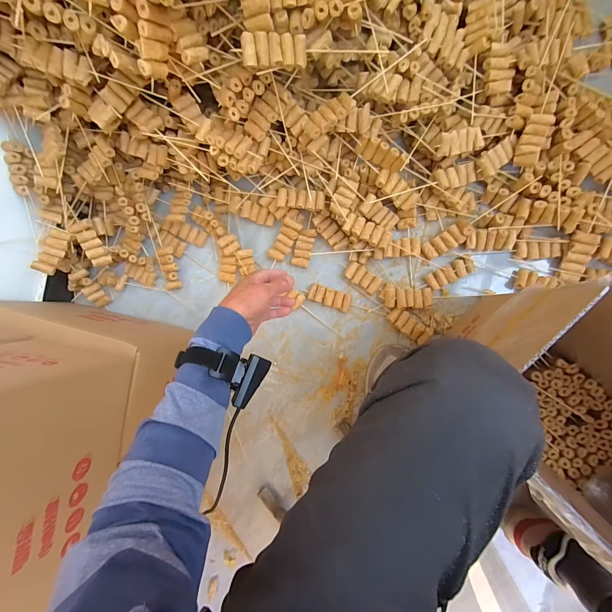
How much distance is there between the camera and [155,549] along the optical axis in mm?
236

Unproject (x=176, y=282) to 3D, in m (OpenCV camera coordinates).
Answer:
(-0.302, -0.055, 0.738)

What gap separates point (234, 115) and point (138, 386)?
461mm

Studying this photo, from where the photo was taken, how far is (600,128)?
548 mm

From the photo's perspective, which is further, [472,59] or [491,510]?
[472,59]

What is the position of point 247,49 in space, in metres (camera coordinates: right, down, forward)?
(-0.080, -0.351, 0.432)

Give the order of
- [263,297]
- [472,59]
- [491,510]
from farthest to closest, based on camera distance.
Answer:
[472,59], [263,297], [491,510]

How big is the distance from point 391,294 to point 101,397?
527mm

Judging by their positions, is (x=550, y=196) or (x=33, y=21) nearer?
(x=33, y=21)

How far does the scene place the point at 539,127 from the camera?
1.777 feet

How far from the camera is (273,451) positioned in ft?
2.34

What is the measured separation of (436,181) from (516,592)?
2.757 ft

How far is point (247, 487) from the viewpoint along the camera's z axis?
0.74 m

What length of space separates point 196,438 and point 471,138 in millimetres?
634

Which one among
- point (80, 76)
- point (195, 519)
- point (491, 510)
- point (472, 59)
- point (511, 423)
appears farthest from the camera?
point (472, 59)

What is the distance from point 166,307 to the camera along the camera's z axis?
2.502ft

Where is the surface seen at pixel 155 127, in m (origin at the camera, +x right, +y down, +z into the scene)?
(-0.271, -0.320, 0.567)

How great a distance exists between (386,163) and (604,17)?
47.0cm

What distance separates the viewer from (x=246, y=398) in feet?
1.33

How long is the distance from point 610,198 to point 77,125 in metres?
1.00

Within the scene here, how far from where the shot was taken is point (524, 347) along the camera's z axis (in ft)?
1.14

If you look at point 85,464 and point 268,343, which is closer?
point 85,464

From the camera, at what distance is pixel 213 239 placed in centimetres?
72.3
